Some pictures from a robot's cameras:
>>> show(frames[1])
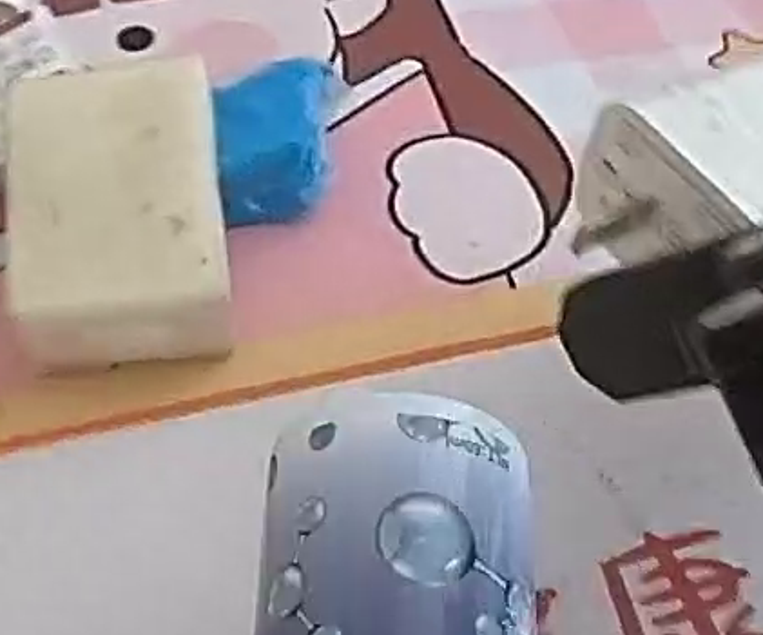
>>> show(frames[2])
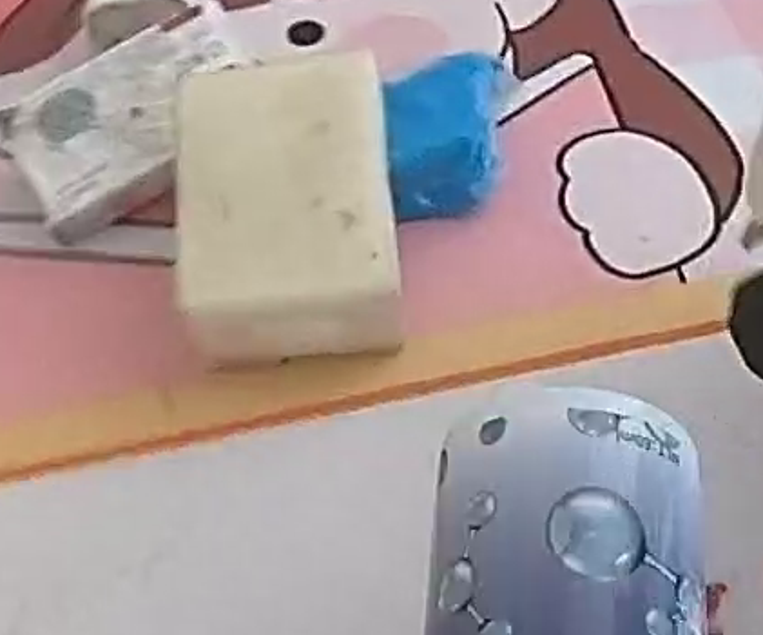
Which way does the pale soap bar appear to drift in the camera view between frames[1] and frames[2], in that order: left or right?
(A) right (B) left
A
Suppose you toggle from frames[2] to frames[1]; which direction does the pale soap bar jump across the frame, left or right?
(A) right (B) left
B
